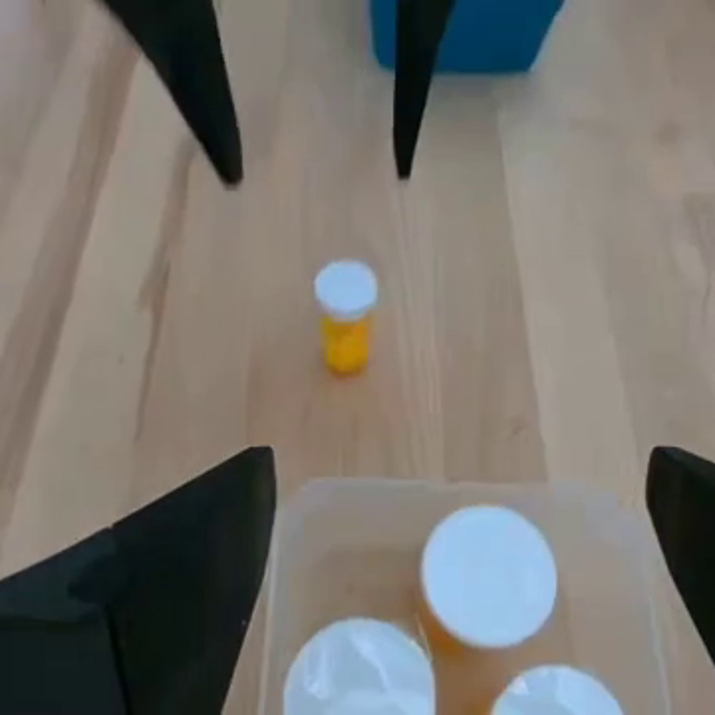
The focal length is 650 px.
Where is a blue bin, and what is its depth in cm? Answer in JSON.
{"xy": [495, 36], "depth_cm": 40.5}
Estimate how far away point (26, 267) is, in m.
0.33
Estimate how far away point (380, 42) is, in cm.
41.1
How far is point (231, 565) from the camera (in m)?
0.09
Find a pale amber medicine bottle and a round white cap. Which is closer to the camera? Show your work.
Pale amber medicine bottle: at (344, 279), depth ≈ 26.6 cm
Round white cap: at (489, 574), depth ≈ 20.5 cm
Depths: 20.5 < 26.6
Closer: round white cap
